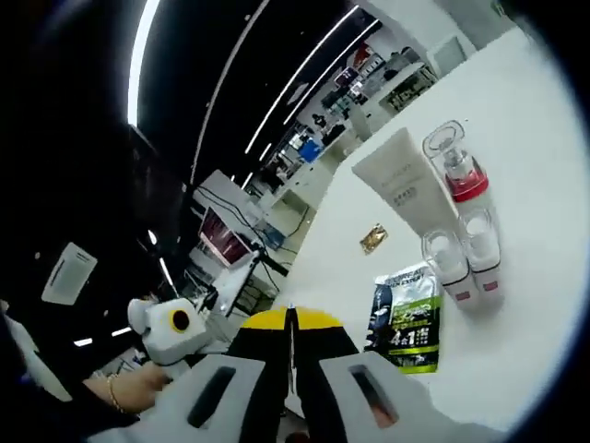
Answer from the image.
1. Please tell me the depth of the spot at 377,125 as seen from the camera.
approx. 6.0 feet
2. How far apart, point to point, are the spot at 274,208 and the spot at 442,161?
approx. 12.6 feet
3. dist the spot at 339,93 to the spot at 383,121?
approx. 11.2 feet
4. Between the spot at 423,335 and the spot at 274,208, which is at greater depth?
the spot at 274,208
5. Of the spot at 241,197 and the spot at 383,121, which is a longer way from the camera?
the spot at 241,197
6. From this vantage point, how far off is the spot at 442,161?
approx. 0.4 feet
7. Say the depth of the spot at 339,93.
approx. 14.3 feet
